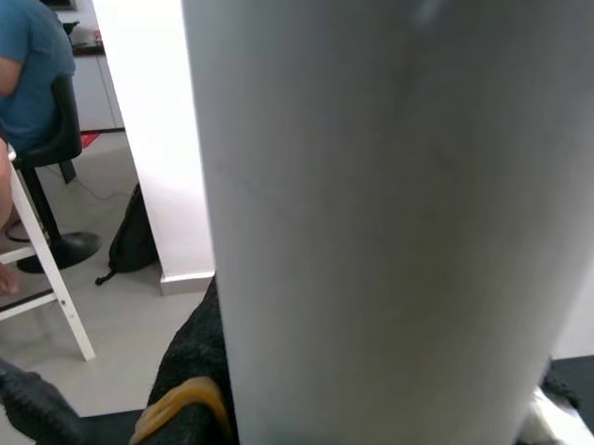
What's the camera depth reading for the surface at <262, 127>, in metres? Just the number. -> 0.047
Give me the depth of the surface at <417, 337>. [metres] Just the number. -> 0.052
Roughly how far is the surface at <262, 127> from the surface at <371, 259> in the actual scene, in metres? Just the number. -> 0.022
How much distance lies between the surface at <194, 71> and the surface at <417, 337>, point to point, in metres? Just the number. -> 0.048
